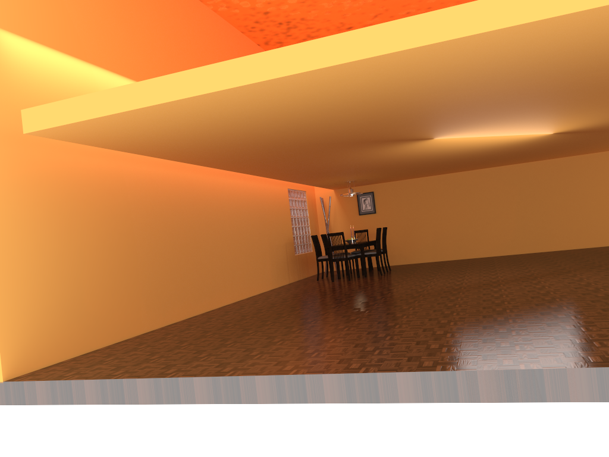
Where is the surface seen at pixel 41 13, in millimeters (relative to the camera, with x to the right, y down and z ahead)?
(-2245, -1838, 4510)

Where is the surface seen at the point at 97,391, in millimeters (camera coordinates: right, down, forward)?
(-1376, 1080, 3501)

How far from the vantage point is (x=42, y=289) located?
4.19 m

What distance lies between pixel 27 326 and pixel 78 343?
21.9 inches

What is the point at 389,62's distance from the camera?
3000 mm

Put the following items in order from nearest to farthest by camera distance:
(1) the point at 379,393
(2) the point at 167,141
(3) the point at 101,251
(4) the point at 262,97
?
1. (1) the point at 379,393
2. (4) the point at 262,97
3. (2) the point at 167,141
4. (3) the point at 101,251

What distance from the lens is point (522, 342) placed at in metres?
3.20

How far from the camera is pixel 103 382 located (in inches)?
137

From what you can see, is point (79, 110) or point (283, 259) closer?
point (79, 110)

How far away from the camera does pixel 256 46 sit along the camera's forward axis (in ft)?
29.9

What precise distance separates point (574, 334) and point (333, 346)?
1.54 meters

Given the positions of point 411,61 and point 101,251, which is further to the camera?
point 101,251

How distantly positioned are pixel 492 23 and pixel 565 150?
6.91 meters

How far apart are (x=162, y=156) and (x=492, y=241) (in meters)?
7.22

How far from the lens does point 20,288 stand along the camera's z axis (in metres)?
3.99

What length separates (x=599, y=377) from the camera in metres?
2.54

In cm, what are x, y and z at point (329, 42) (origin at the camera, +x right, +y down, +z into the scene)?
(14, -104, 294)

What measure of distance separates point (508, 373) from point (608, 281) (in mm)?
3287

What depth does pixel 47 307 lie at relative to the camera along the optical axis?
4218 millimetres

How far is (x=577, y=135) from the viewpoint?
6959mm

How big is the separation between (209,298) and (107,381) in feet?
10.4

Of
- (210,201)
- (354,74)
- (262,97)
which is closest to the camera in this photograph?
(354,74)

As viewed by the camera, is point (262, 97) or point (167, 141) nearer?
point (262, 97)
